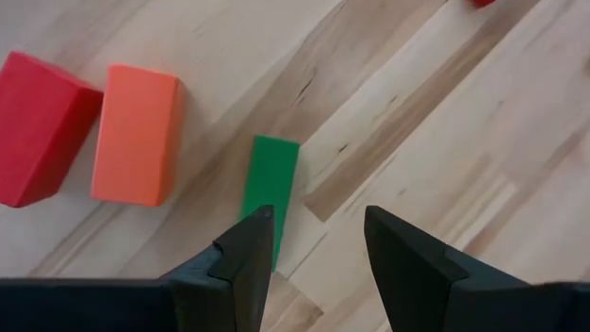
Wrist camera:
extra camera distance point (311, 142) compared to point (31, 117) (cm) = 5.2
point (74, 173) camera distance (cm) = 15.1
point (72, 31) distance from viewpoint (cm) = 14.4
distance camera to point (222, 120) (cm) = 16.2
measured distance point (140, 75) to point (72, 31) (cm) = 5.0
